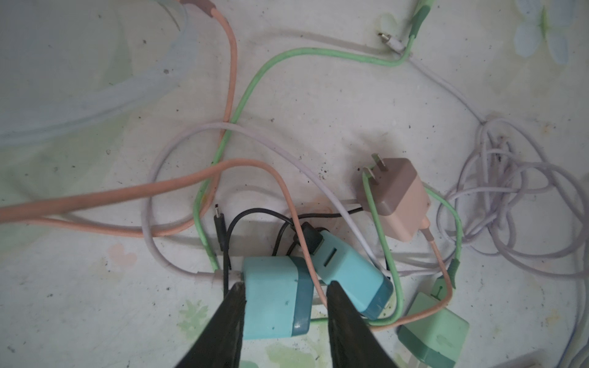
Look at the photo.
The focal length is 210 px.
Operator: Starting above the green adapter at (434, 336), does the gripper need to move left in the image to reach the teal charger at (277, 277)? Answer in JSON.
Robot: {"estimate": "yes"}
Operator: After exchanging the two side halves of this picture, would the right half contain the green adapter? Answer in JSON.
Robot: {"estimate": "no"}
